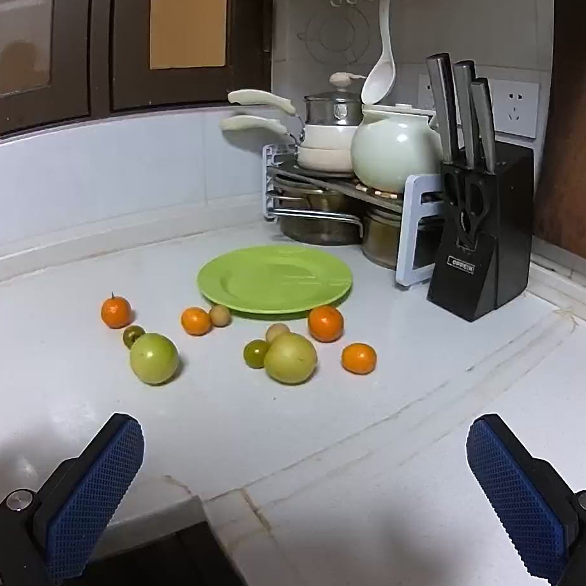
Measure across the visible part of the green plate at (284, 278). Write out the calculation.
Actual span ≈ 21.9 cm
Edge pixels: (197, 279), (352, 279)
Span in the image = 352 - 197 = 155 px
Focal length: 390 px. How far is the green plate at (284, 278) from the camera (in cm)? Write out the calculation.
Depth = focal length · actual span / span in the image = 390 · 21.9 / 155 = 55.1 cm
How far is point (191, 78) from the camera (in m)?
0.697
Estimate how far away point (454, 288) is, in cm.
49.8
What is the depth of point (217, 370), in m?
0.395
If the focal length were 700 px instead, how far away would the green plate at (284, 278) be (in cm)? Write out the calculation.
Depth = focal length · actual span / span in the image = 700 · 21.9 / 155 = 98.9 cm
